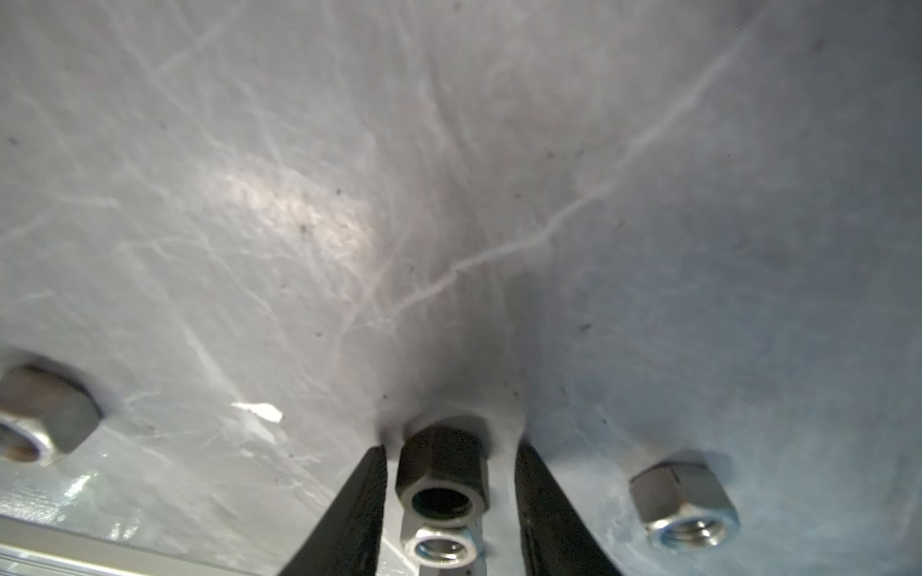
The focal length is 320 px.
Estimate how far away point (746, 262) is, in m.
0.062
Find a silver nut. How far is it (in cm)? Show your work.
Location: (686, 510)
Opposite edges: (668, 464), (701, 550)
Size in pixels = √((701 − 668)² + (550 − 464)²) = 92 px
True size ≈ 2.5 cm
Distance = focal length × true size / size in pixels = 320 × 2.5 / 92 = 8.7 cm
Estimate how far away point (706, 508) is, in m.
0.086
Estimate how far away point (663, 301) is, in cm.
6.7
